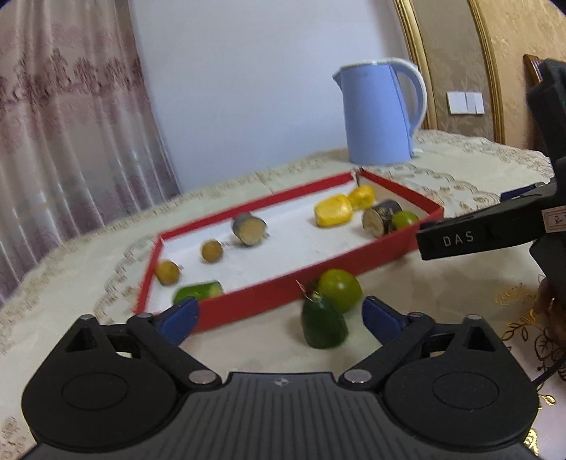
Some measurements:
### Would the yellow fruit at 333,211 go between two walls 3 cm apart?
No.

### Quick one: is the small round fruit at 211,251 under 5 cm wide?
Yes.

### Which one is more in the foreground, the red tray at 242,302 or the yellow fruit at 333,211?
The red tray.

